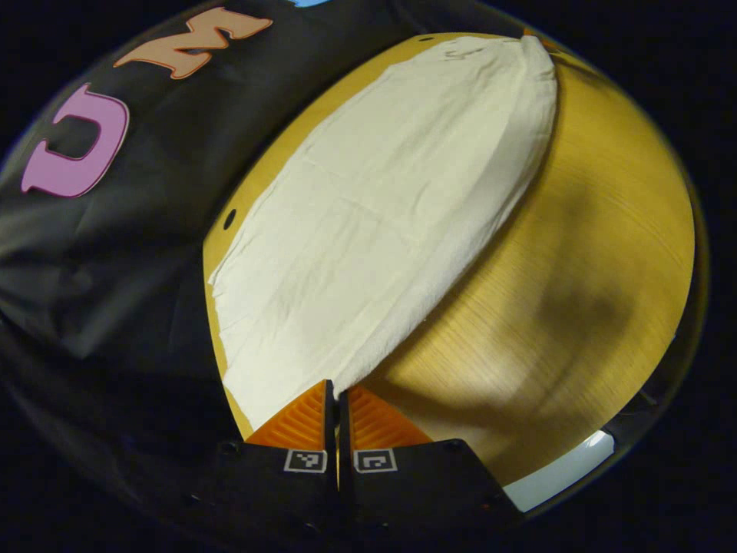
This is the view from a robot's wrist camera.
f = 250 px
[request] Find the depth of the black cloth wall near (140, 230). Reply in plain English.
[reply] The black cloth wall near (140, 230) lies at roughly 0.375 m from the camera.
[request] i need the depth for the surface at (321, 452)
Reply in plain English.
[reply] From where the picture was taken, the surface at (321, 452) is about 0.061 m away.
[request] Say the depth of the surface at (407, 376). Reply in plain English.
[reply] The scene depth at the surface at (407, 376) is 0.132 m.
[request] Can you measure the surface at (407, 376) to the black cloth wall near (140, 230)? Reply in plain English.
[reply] From the surface at (407, 376) to the black cloth wall near (140, 230) it is 0.623 m.
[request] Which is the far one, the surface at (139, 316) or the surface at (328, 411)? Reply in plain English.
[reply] When the surface at (139, 316) and the surface at (328, 411) are compared by camera distance, the farther is the surface at (139, 316).
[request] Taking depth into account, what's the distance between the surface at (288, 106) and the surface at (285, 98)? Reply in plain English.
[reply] The distance of the surface at (288, 106) from the surface at (285, 98) is about 0.026 m.
